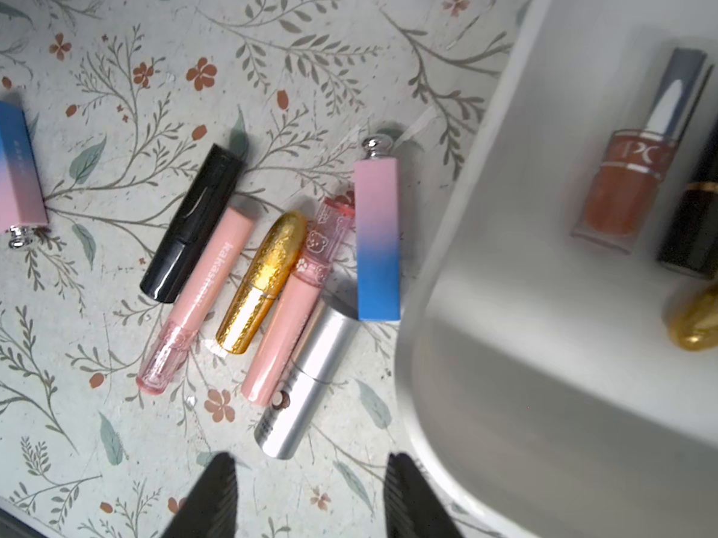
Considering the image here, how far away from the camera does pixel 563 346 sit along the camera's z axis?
0.20 meters

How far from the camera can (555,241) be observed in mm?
199

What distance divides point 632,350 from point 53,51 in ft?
1.12

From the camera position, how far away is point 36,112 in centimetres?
22.2

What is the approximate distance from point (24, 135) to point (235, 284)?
0.505 ft

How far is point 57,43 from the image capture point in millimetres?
218

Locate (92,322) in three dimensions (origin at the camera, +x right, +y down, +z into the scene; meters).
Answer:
(-0.160, 0.030, 0.228)

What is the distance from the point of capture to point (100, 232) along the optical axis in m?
0.22

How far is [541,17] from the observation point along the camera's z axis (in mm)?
132

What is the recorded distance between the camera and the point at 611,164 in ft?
0.59

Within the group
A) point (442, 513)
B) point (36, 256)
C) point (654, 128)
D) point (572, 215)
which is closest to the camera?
point (442, 513)

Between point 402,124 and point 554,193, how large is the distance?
0.08 meters

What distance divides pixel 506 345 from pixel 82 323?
0.777 feet

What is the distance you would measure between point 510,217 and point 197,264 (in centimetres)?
15.9

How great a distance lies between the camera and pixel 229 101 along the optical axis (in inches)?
8.35

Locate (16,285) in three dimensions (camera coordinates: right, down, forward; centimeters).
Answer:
(-21.3, 1.0, 23.0)

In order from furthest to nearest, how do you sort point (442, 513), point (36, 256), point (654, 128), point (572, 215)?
point (36, 256)
point (572, 215)
point (654, 128)
point (442, 513)

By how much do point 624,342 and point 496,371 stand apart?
2.20 inches

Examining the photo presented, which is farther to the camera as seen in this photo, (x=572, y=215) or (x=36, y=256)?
(x=36, y=256)

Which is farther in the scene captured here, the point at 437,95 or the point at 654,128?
the point at 437,95

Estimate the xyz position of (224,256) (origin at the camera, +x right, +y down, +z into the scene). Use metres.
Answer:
(-0.071, -0.006, 0.205)

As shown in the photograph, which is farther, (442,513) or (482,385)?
(482,385)

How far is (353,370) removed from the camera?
21.8 cm
